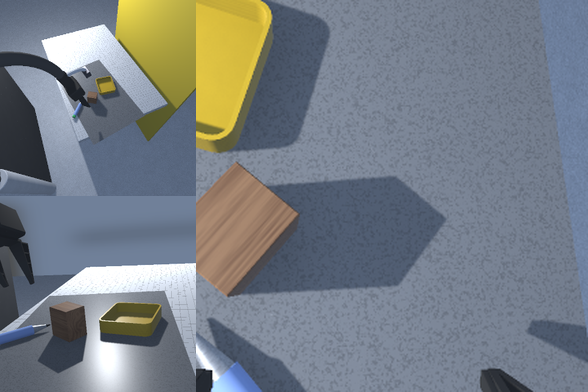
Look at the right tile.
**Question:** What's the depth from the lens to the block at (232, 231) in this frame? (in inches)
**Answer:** 7.6 in

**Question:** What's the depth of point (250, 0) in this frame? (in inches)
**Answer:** 10.1 in

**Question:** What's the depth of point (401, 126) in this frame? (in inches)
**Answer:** 11.4 in

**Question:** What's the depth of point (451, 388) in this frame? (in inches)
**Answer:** 10.3 in

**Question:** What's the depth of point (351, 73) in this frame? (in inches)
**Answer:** 11.4 in

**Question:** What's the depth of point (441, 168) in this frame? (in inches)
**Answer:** 11.4 in

